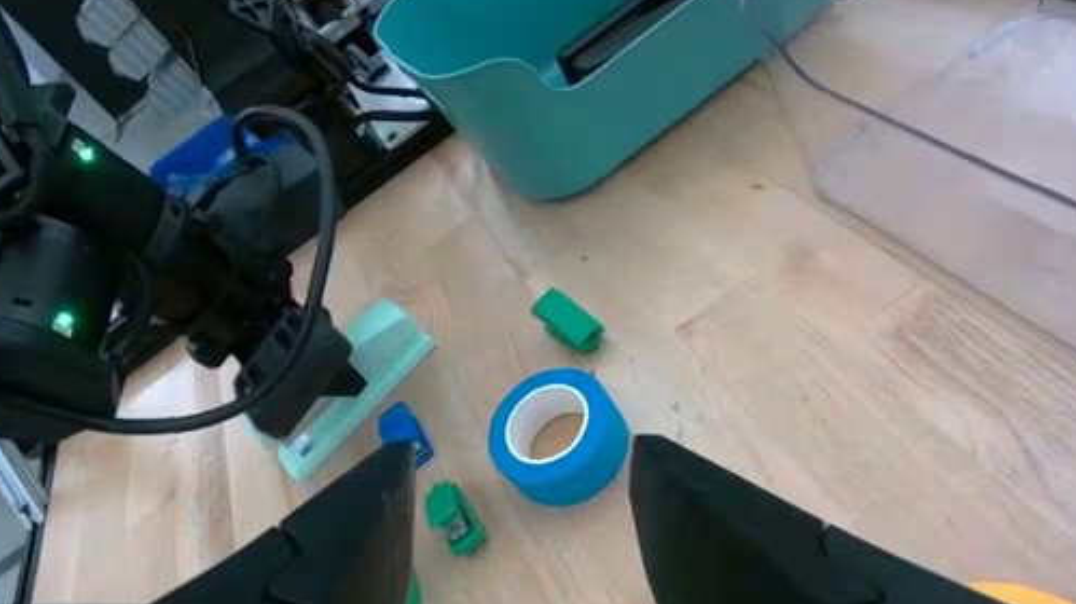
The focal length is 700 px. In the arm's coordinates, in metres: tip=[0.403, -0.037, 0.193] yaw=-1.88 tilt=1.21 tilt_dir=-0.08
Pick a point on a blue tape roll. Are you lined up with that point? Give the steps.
Blue tape roll: pixel (557, 438)
Going straight down, the gripper lands: below the image
Gap right in the image ≈ -0.063 m
Gap up in the image ≈ 0.147 m
Image right, in the arm's axes = (cos(yaw), sin(yaw)) = (cos(-1.88), sin(-1.88)) = (-0.304, -0.953)
Image up, in the arm's axes = (-sin(yaw), cos(yaw)) = (0.953, -0.304)
Move = gap right · image right + gap up · image up = -0.063 · (-0.304, -0.953) + 0.147 · (0.953, -0.304) = (0.159, 0.015) m
New position = tip + move = (0.403, -0.037) + (0.159, 0.015) = (0.562, -0.022) m
Distance to move = √(0.159² + 0.015²) = 0.160 m
Lined up (within 0.02 m)? 0.160 ≥ 0.02, so no
